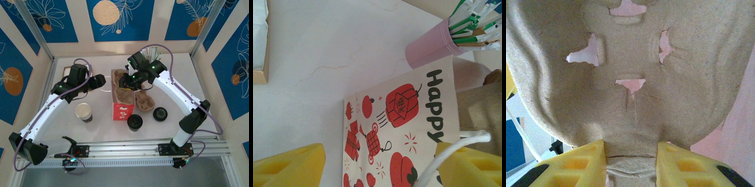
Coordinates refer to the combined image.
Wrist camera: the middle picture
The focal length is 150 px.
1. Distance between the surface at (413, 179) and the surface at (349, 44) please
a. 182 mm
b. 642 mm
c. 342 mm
c.
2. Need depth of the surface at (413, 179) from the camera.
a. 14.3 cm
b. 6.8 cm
a.
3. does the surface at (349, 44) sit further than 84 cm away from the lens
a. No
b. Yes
a.
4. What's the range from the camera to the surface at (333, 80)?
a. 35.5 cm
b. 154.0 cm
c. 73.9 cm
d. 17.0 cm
a.
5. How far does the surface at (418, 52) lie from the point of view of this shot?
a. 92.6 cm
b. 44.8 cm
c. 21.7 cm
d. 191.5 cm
b.
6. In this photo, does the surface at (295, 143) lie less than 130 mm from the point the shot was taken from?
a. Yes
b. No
b.
